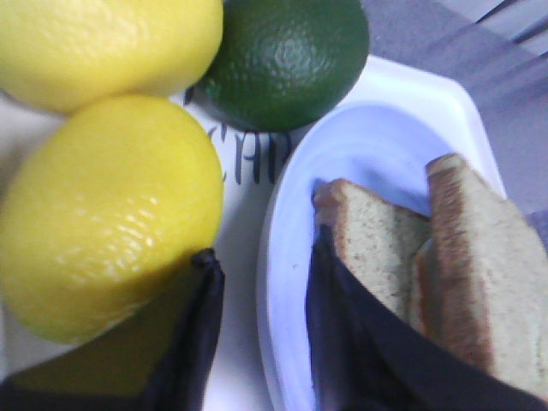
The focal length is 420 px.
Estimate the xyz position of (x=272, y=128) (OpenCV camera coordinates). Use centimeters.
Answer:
(-0.1, -2.7, 19.7)

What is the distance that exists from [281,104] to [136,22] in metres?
0.07

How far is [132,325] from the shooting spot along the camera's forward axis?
79 mm

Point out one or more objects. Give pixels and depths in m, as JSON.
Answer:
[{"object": "dark green fruit", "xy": [288, 56], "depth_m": 0.174}, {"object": "bread", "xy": [479, 256], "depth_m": 0.196}]

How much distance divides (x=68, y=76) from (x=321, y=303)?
93 millimetres

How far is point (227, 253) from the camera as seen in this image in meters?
0.19

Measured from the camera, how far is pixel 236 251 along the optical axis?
0.19 meters

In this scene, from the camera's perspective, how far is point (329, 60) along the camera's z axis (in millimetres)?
182

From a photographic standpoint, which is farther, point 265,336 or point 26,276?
point 265,336

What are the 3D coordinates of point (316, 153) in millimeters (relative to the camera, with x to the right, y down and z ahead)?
(22, -17, 222)

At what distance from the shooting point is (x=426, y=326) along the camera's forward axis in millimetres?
195

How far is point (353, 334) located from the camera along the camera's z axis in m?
0.08

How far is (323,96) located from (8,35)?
0.12 m

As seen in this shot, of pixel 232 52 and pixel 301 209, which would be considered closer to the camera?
pixel 232 52

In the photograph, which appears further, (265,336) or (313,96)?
(313,96)

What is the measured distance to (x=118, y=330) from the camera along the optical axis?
0.08 meters

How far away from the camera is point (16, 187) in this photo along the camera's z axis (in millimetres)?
112

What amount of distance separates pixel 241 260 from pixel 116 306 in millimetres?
86
